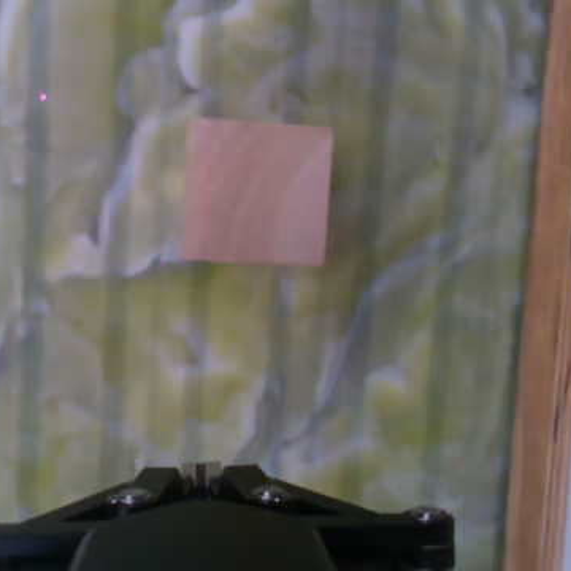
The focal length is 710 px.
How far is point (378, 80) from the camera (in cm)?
33.6
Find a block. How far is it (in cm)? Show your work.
Position in the image: (259, 164)
Endpoints: (186, 188), (328, 198)
Apparent size = sqrt((328 - 186)^2 + (198 - 188)^2) = 142 px
Real size: about 4.8 cm
Distance from the camera = focal length * real size / apparent size = 710 * 4.8 / 142 = 24.0 cm
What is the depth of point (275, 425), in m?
0.355
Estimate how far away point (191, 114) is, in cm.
33.6
